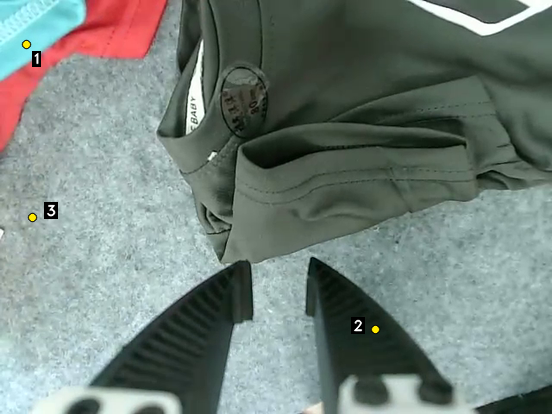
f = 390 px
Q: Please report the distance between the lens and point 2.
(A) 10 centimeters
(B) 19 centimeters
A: (A)
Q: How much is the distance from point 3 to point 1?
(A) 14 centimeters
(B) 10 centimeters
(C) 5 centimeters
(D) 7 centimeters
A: (B)
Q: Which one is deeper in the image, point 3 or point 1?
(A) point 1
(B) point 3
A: (B)
